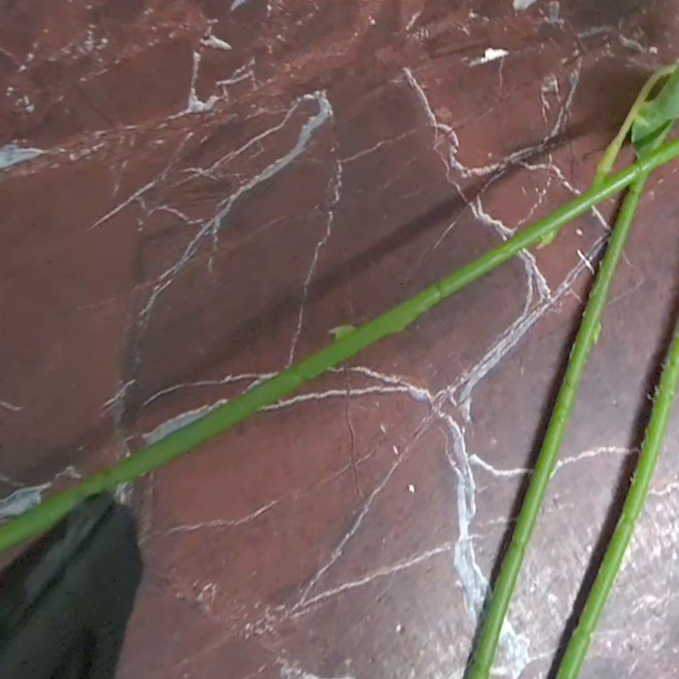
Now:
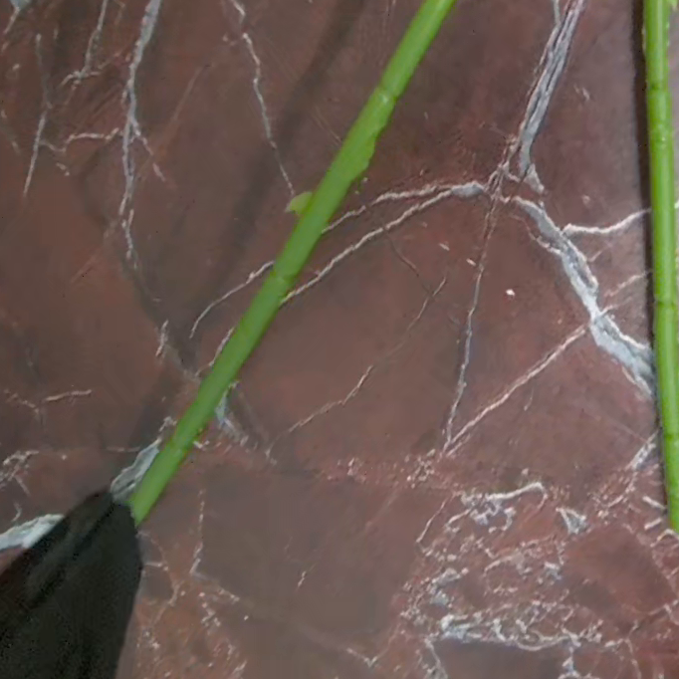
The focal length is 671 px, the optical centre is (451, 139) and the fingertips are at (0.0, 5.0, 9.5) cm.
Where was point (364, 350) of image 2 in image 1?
[279, 485]
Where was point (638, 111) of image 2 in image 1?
[550, 396]
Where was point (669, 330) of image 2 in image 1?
[513, 571]
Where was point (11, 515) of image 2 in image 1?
out of view
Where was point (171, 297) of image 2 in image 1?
[152, 363]
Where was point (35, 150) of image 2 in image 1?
[128, 200]
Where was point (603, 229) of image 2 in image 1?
[495, 470]
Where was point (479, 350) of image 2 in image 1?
[365, 527]
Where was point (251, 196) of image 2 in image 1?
[266, 318]
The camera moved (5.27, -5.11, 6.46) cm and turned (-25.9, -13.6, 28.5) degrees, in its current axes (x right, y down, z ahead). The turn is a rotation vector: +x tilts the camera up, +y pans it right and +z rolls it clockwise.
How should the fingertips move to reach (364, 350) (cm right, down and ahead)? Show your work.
In image 1: (279, 485)
Lens distortion: small
Corrected for the turn = (279, 485) rotated by (25.9, 13.6, -28.5) degrees = (541, 160)
Disparity in y = 160 − 350 = -190 px
Pixels from centre = 160 − 139 = 21 px
Depth = (focal length × move down − pixels from centre × move ahead) / disparity = (671 × (-5.11) − 21 × 6.46) / (-190) = (-3428.81 − 135.66) / (-190) = -3564.47 / (-190) = 18.8 cm
Right of the camera ≈ -2.4 cm
Down from the camera ≈ 5.6 cm
Offset = (right, down, depth) − fingertips = (-2.4, 5.6, 18.8) − (0.0, 5.0, 9.5) = (-2.4, 0.6, 9.3) cm
Would closing now pinch that exact spot? no
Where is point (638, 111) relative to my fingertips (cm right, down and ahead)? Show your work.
In image 1: (550, 396)
Lens distortion: small, but non-square pixels can throw off triangulation
Depth ≈ 15.8 cm
Right of the camera = (x − centre x) × depth / focal length = (638 − 451) × 15.8 / 671 = 4.4 cm
Down from the camera = (y − centre y) × depth / focal length = (111 − 139) × 15.8 / 671 = -0.7 cm
Offset = (right, down, depth) − fingertips = (4.4, -0.7, 15.8) − (0.0, 5.0, 9.5) = (4.4, -5.7, 6.3) cm
Would closing now pinch that exact spot? no
